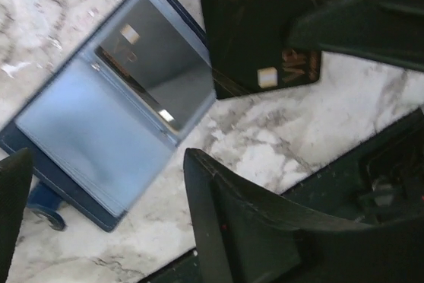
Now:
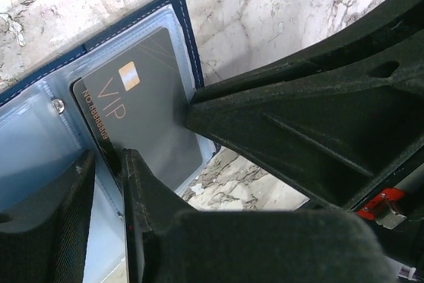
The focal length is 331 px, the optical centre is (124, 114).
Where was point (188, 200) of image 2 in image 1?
[212, 143]
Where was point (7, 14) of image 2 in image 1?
[49, 36]
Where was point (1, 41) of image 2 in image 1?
[49, 52]
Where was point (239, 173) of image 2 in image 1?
[259, 120]
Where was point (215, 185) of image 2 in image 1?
[236, 131]
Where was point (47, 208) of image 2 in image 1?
on the gripper
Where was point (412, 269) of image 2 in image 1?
out of view
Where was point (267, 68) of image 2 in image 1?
moved
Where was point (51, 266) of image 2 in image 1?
on the gripper
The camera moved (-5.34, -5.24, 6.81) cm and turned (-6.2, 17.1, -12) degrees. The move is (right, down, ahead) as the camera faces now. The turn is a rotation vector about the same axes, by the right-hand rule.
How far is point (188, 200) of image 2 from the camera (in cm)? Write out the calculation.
Same point in image 1: (212, 143)
Lens distortion: small
Corrected for the turn = (212, 143) rotated by (6.2, -17.1, 12) degrees = (108, 114)
Parallax in y = 114 - 200 = -86 px
Pixels from centre = 114 - 114 = 0 px
Depth = (focal length * move down - pixels from centre * move ahead) / parallax = (331 * (-5.24) - 0 * 6.81) / (-86) = (-1734.44 - 0) / (-86) = -1734.44 / (-86) = 20.2 cm
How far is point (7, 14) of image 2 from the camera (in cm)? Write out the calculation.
Same point in image 1: (49, 36)
Lens distortion: small
Corrected for the turn = (49, 36) rotated by (6.2, -17.1, 12) degrees = (-45, -42)
Parallax in y = -42 - 14 = -56 px
Pixels from centre = -42 - 114 = -156 px
Depth = (focal length * move down - pixels from centre * move ahead) / parallax = (331 * (-5.24) - (-156) * 6.81) / (-56) = (-1734.44 - (-1062.36)) / (-56) = -672.08 / (-56) = 12.0 cm
